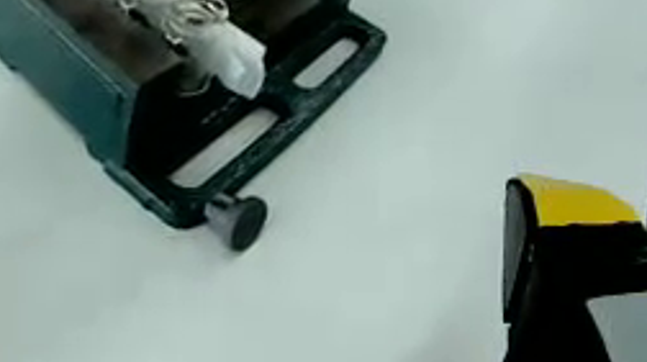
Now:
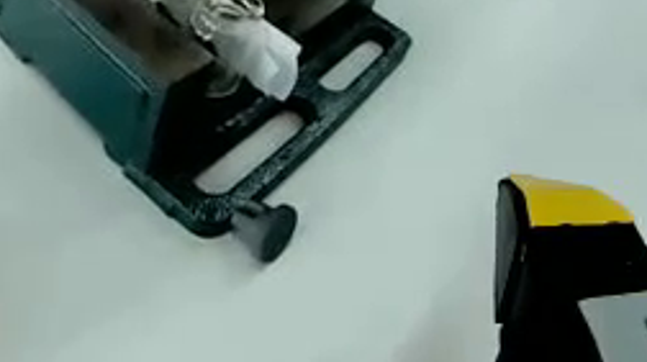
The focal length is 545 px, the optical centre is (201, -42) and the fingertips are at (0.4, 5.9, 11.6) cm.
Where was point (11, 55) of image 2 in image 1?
out of view
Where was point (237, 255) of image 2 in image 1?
[211, 246]
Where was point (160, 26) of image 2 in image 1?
[133, 32]
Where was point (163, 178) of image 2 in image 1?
[140, 174]
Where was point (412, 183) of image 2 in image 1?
[386, 176]
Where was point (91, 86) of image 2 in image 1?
[71, 89]
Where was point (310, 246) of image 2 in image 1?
[283, 238]
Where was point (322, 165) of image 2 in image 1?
[294, 159]
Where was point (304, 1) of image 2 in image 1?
[278, 2]
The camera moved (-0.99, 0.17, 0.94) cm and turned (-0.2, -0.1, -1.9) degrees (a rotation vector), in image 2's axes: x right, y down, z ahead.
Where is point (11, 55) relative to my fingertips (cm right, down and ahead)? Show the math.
In image 1: out of view, so can't triangulate
Estimated depth ≈ 18.9 cm
Right of the camera ≈ -7.0 cm
Down from the camera ≈ 3.5 cm
Offset = (right, down, depth) - fingertips = (-7.0, 3.5, 18.9) - (0.4, 5.9, 11.6) = (-7.4, -2.4, 7.3) cm
Between the fingers? no
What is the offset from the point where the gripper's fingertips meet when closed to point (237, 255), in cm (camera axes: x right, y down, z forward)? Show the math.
In image 1: (211, 246)
Lens distortion: too large to triangulate
Estimated depth ≈ 14.0 cm
Right of the camera ≈ 1.0 cm
Down from the camera ≈ 8.6 cm
Offset = (right, down, depth) - fingertips = (1.0, 8.6, 14.0) - (0.4, 5.9, 11.6) = (0.6, 2.7, 2.4) cm
Between the fingers? no
